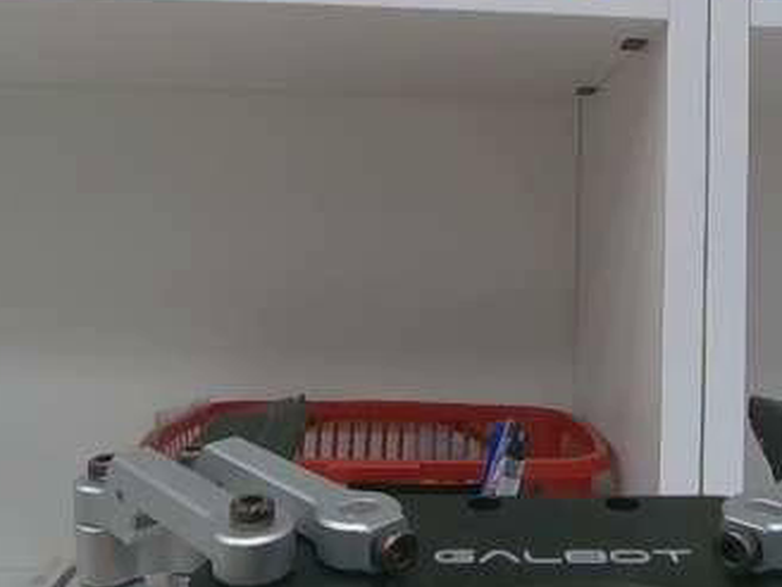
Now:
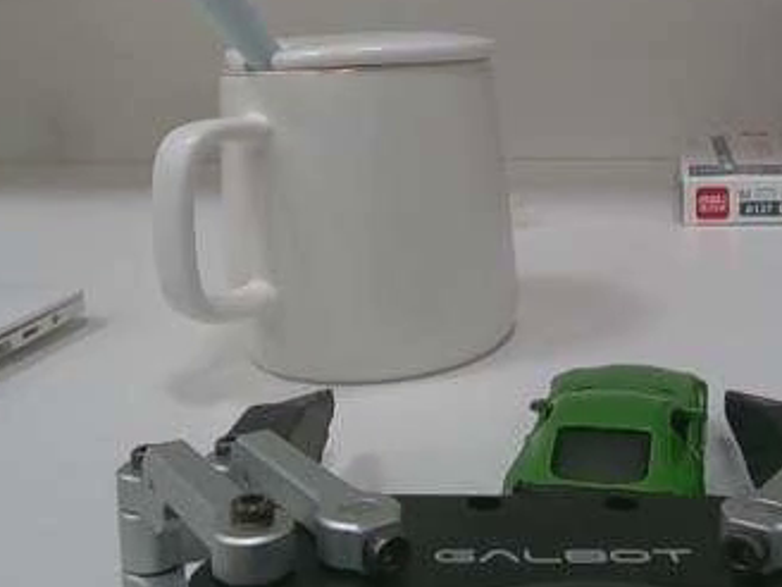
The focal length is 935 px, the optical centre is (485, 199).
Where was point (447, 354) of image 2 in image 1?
out of view
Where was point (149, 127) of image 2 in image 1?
out of view
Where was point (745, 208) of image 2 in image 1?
out of view
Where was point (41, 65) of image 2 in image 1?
out of view
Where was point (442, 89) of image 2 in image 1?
out of view
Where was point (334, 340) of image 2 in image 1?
out of view
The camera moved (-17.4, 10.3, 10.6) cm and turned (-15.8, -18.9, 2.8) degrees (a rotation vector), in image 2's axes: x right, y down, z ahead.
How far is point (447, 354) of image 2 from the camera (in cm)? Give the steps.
In image 1: out of view, so can't triangulate
Depth ≈ 28.4 cm
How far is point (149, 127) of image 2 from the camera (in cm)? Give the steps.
In image 1: out of view, so can't triangulate
Depth ≈ 70.6 cm
